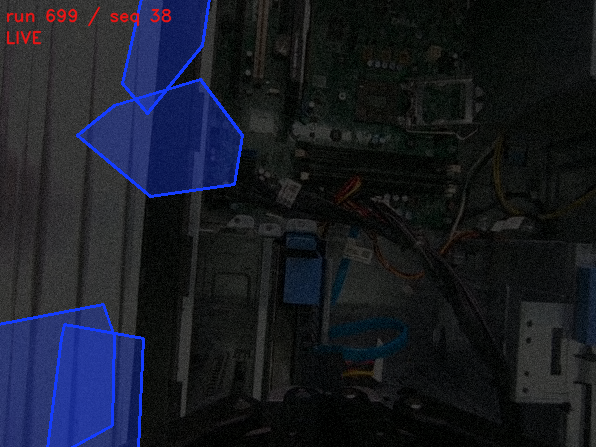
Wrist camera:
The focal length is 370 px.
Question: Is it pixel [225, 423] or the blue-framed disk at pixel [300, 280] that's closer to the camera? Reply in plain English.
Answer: Of the blue-framed disk at pixel [300, 280] and pixel [225, 423], the one nearer the lens is pixel [225, 423].

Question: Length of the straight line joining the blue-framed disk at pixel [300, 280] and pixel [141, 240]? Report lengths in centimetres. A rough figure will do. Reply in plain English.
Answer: Going straight from the blue-framed disk at pixel [300, 280] to pixel [141, 240] covers 9 centimeters.

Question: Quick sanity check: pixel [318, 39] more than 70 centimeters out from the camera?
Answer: No

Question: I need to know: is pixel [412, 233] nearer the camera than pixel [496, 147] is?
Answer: Yes

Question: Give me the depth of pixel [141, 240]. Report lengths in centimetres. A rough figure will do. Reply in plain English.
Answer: Pixel [141, 240] sits 19 centimeters from the camera.

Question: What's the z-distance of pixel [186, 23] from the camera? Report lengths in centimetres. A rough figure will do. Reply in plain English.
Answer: In this image, the depth of pixel [186, 23] is roughly 19 centimeters.

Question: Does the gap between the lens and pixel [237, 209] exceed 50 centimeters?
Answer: No

